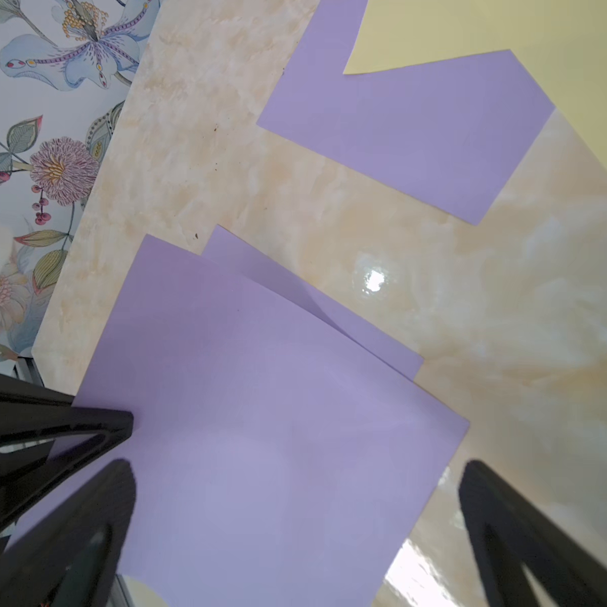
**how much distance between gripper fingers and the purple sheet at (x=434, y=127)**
7.1 inches

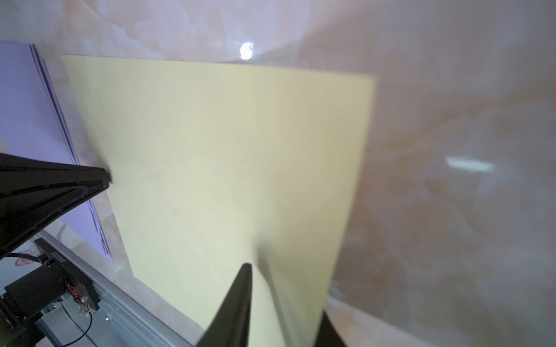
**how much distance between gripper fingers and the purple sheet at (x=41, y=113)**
9.3 inches

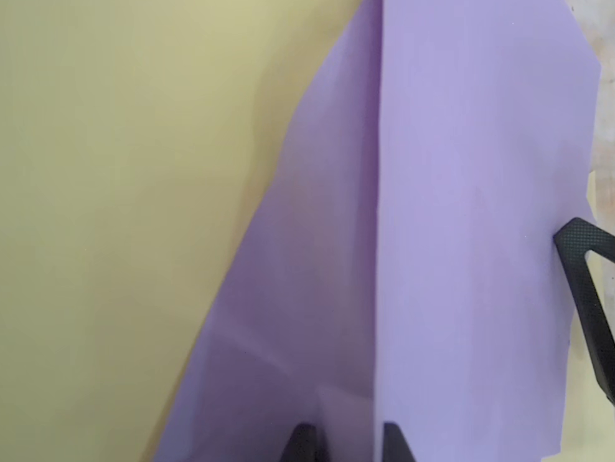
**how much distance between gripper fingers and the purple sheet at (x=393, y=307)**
1.4 inches

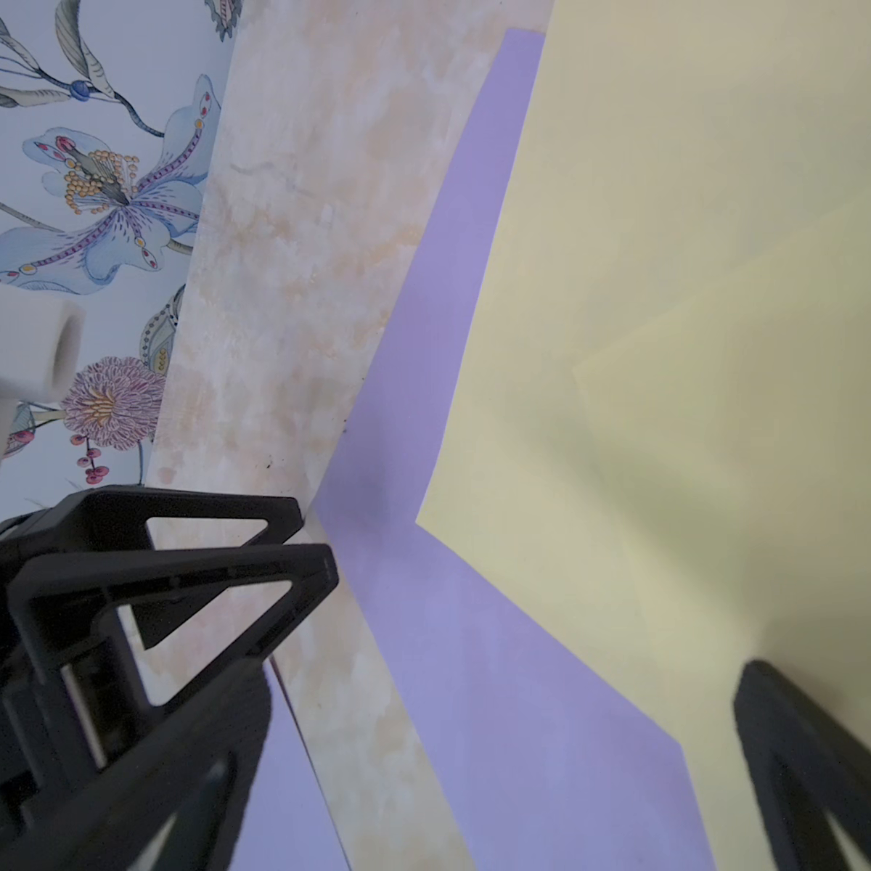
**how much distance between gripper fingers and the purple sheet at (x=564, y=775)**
1.8 inches

